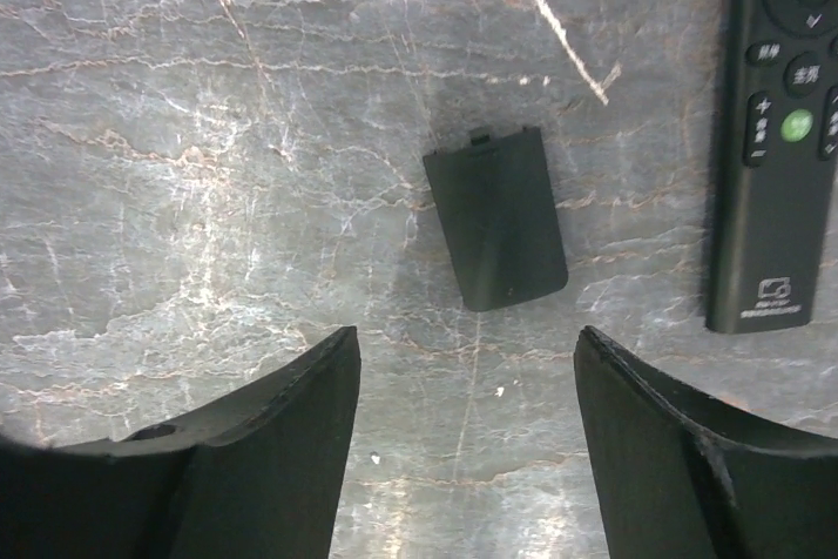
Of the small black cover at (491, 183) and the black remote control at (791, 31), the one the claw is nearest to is the small black cover.
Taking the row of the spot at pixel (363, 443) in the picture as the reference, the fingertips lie above it.
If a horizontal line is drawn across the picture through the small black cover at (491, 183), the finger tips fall below it.
